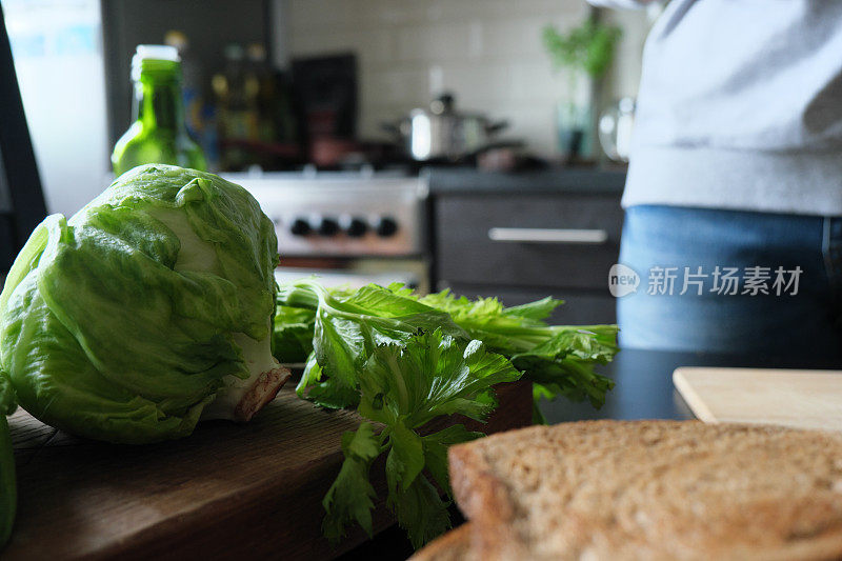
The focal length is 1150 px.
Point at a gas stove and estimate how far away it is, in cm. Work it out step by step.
Location: (343, 213)
Edge pixels: (223, 175), (423, 221)
Apparent size = √((423 − 223)² + (221 − 175)²) = 205 px
Real size ≈ 42.2 cm
Depth = focal length × real size ÷ apparent size = 1150 × 42.2 ÷ 205 = 236.7 cm
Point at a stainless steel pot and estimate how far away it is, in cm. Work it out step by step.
Location: (444, 132)
Edge pixels: (385, 128), (507, 125)
Apparent size = √((507 − 385)² + (128 − 125)²) = 122 px
Real size ≈ 27.4 cm
Depth = focal length × real size ÷ apparent size = 1150 × 27.4 ÷ 122 = 258.3 cm
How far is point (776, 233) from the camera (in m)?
1.492
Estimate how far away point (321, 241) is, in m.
2.411
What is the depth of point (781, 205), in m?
1.480
